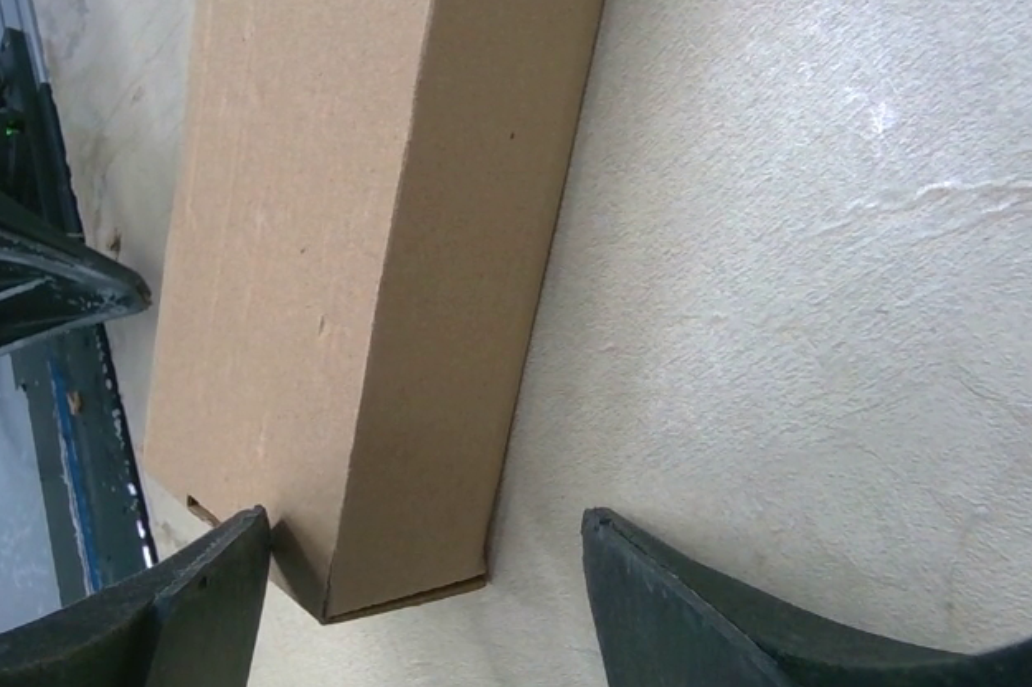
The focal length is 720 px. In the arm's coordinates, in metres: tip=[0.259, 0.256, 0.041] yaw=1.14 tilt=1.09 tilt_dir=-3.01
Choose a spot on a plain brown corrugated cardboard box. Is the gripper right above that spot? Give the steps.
Plain brown corrugated cardboard box: pixel (385, 88)
Where the gripper would land: (426, 506)
Error right in the picture ≈ 0.010 m, ignoring height (the point only appears left of the landing spot because of the viewpoint)
Error up in the picture ≈ 0.078 m
Picture right, in the arm's axes = (cos(yaw), sin(yaw)) = (cos(1.14), sin(1.14)) = (0.418, 0.909)
Picture up, in the arm's axes = (-sin(yaw), cos(yaw)) = (-0.909, 0.418)
Move = error right × picture right + error up × picture up = 0.010 × (0.418, 0.909) + 0.078 × (-0.909, 0.418) = (-0.067, 0.042) m
Goal = tip + move = (0.259, 0.256) + (-0.067, 0.042) = (0.192, 0.298) m
Length of the move = √((-0.067)² + 0.042²) = 0.079 m
Lined up (within 0.02 m)? 0.079 ≥ 0.02, so no
